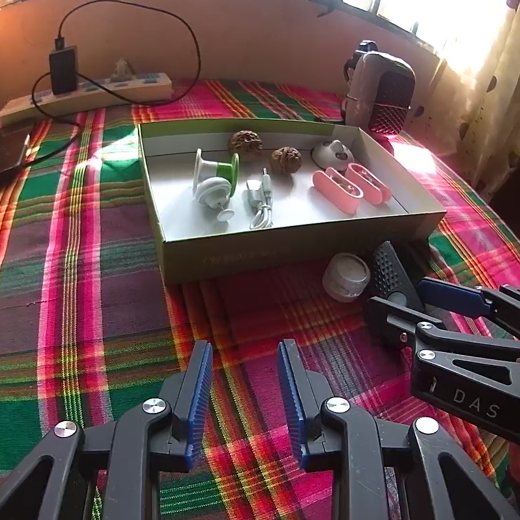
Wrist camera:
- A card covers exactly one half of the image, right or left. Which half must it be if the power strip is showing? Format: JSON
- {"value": "right"}
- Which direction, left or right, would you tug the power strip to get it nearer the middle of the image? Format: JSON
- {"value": "right"}
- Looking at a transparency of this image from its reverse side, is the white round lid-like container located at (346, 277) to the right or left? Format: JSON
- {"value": "left"}
